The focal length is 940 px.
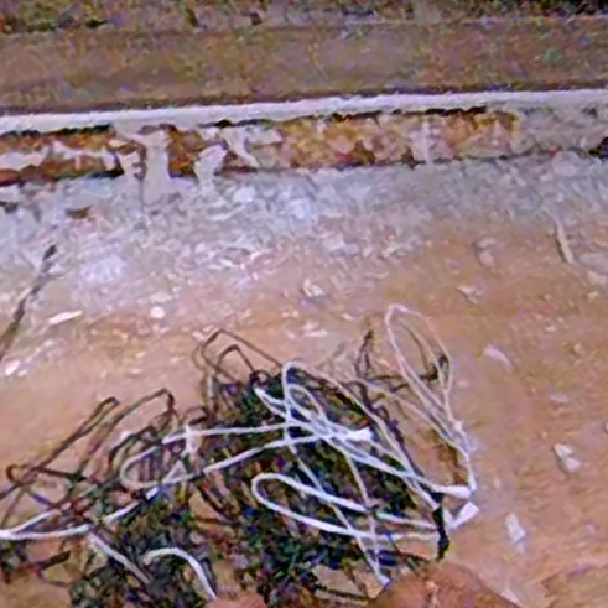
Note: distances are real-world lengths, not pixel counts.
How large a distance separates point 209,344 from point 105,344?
6.0 cm

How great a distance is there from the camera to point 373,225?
642 mm

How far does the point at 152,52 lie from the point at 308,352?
0.896 feet

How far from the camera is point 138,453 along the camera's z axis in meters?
0.49

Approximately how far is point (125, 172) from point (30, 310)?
0.13 m

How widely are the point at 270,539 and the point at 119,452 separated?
93 millimetres

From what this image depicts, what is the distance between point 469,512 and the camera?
47.6 centimetres

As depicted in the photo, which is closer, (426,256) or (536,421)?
(536,421)

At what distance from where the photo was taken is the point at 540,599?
44.5cm

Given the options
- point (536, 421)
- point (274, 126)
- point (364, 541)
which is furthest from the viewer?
point (274, 126)

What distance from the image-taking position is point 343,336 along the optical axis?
567 millimetres

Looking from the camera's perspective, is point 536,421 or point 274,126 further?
point 274,126

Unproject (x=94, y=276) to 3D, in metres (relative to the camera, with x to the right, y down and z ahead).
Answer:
(-0.128, -0.018, 0.597)

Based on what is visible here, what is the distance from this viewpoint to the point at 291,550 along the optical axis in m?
0.46

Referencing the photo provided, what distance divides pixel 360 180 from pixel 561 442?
0.25 meters

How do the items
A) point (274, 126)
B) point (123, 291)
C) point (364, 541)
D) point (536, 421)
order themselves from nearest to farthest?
point (364, 541) < point (536, 421) < point (123, 291) < point (274, 126)

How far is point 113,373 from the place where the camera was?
541 millimetres

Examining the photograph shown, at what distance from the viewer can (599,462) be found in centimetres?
50.2

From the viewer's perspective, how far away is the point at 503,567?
0.46 meters

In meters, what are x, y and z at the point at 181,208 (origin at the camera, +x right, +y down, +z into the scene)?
(-0.083, -0.065, 0.649)

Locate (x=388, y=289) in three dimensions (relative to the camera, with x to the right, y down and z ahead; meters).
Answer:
(0.053, -0.009, 0.594)

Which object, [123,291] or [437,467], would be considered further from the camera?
[123,291]

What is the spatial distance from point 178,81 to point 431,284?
0.24 metres
